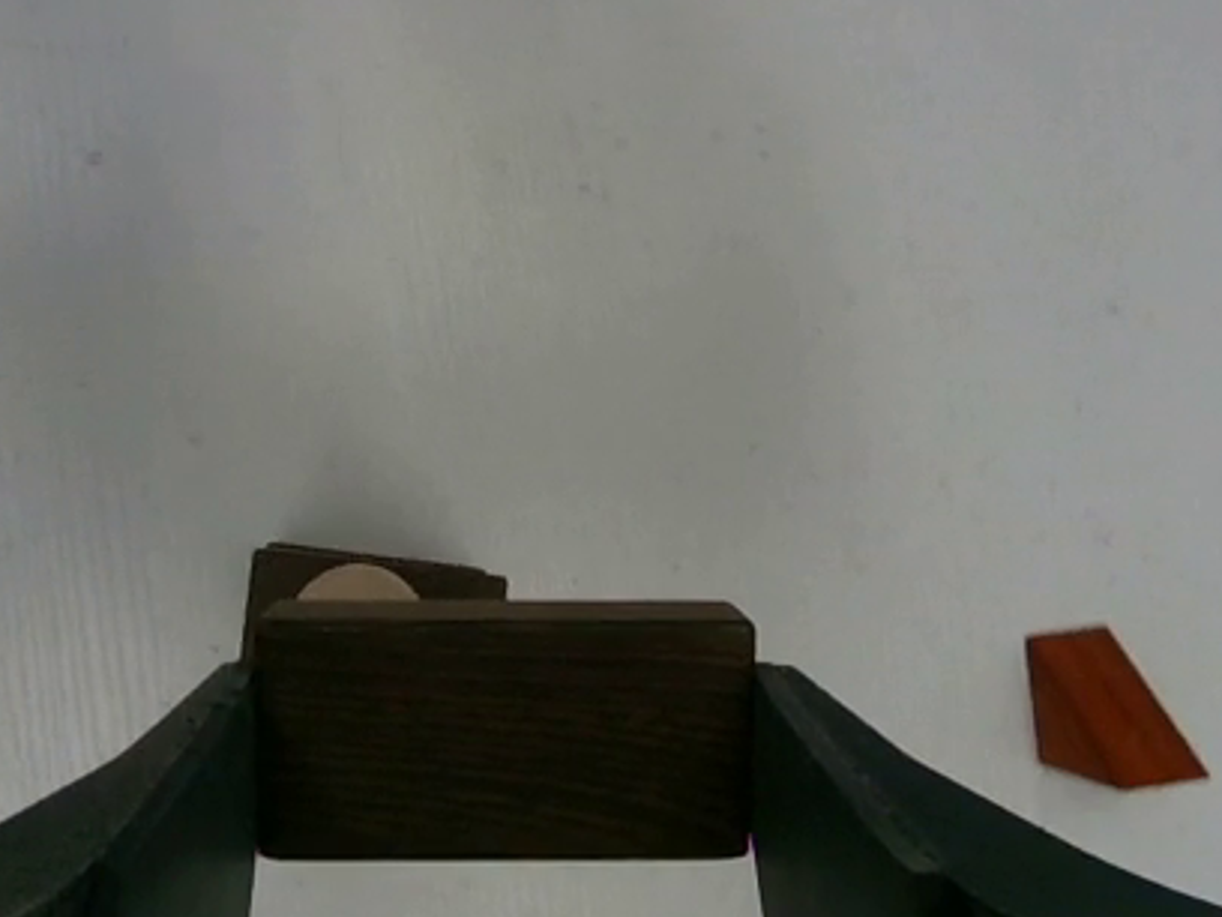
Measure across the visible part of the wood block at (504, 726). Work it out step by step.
True span ~ 2.9 cm
Edge pixels: (504, 603), (504, 855)
Apparent span = 855 - 603 = 252 px
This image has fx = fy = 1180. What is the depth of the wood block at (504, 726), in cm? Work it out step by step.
Distance from the camera = focal length * true span / apparent span = 1180 * 2.9 / 252 = 13.6 cm
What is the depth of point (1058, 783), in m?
0.370
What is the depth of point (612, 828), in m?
0.135
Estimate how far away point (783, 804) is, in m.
0.119
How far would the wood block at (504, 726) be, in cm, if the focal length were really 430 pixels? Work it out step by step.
Distance from the camera = focal length * true span / apparent span = 430 * 2.9 / 252 = 4.9 cm
